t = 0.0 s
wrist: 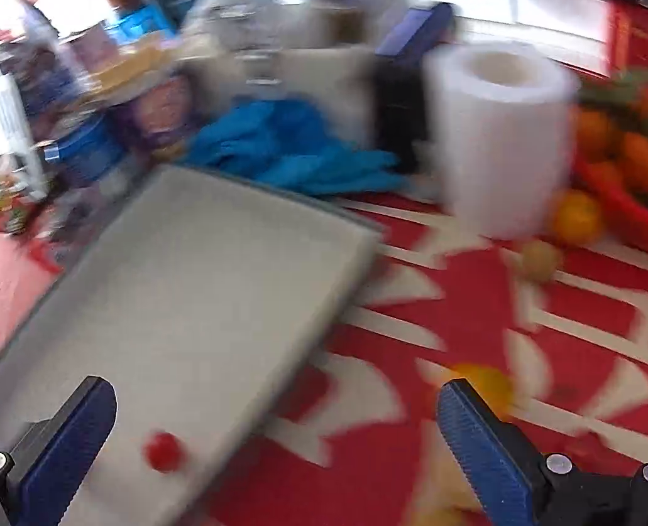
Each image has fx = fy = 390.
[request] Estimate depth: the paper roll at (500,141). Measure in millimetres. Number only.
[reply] 175
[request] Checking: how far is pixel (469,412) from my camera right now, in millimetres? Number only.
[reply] 92
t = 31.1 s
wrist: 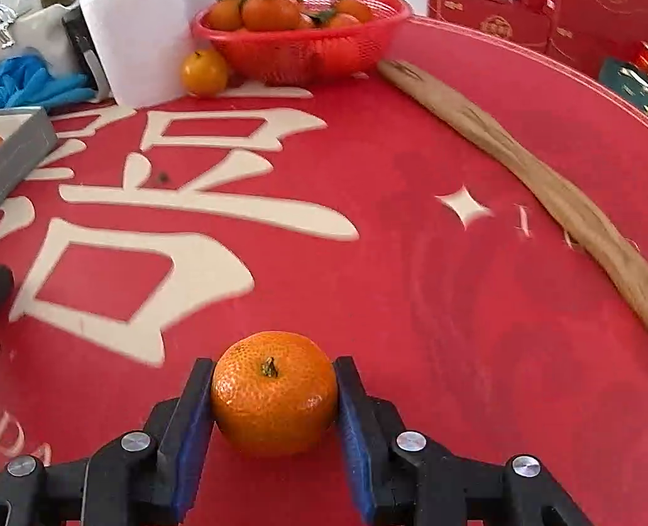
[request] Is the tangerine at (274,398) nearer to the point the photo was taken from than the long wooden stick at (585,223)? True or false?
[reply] True.
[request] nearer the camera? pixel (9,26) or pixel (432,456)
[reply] pixel (432,456)
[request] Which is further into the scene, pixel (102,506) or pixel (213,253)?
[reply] pixel (213,253)
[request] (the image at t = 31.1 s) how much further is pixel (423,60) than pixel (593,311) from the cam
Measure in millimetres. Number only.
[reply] 148
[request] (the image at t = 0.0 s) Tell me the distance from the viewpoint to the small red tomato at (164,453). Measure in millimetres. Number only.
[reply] 174
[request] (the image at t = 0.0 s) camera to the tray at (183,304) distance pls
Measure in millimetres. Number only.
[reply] 249
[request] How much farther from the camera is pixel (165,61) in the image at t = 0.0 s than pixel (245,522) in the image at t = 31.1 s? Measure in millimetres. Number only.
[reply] 152
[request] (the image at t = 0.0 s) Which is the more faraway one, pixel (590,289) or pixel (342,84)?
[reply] pixel (342,84)
